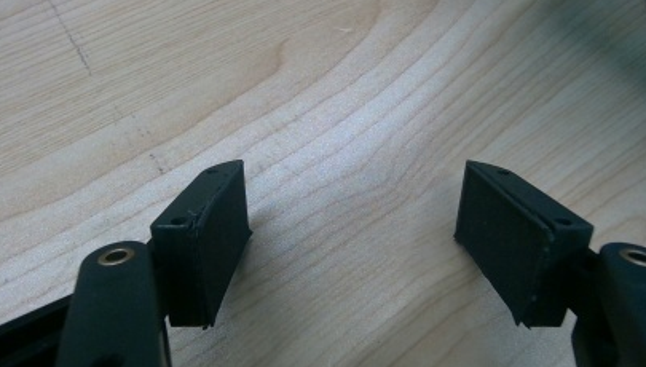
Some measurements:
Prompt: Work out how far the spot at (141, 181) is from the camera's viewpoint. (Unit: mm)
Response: 118 millimeters

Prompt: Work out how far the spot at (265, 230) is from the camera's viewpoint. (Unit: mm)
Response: 110 millimeters

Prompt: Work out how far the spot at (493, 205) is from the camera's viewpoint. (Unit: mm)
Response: 78 millimeters

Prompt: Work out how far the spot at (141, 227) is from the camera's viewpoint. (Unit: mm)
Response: 111 millimeters

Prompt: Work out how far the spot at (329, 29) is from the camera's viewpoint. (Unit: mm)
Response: 152 millimeters

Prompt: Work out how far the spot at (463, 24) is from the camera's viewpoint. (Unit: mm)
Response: 152 millimeters

